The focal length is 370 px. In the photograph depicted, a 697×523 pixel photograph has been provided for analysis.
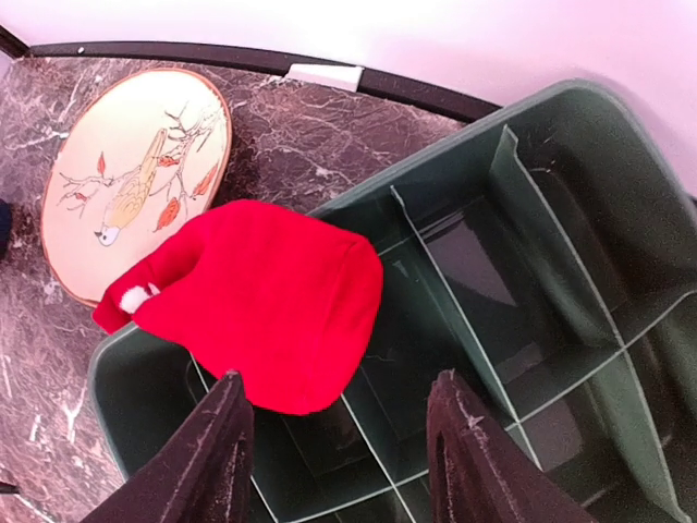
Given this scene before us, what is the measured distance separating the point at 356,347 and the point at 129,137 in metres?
0.265

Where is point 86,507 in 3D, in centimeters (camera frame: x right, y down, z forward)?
(-22.9, 22.3, 23.6)

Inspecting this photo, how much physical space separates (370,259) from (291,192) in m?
0.126

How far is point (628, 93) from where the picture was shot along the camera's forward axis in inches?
6.39

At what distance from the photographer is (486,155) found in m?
0.165

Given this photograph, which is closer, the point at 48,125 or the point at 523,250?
the point at 523,250

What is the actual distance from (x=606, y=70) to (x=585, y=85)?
6.2 cm

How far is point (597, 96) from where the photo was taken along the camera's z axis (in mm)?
129

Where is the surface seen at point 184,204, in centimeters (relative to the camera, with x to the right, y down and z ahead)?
(-10.8, -4.1, 24.7)

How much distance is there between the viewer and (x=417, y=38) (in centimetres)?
21.4

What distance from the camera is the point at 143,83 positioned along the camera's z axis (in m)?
0.264

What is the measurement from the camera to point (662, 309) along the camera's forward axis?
0.124m

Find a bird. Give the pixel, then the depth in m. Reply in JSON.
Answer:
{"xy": [136, 180], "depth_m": 0.259}

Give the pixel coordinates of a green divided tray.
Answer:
(566,218)

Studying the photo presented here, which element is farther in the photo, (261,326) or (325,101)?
(325,101)

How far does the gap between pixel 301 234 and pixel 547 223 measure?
0.367 ft

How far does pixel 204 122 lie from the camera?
0.825 ft

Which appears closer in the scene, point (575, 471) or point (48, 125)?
point (575, 471)

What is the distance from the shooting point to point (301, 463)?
20.5cm
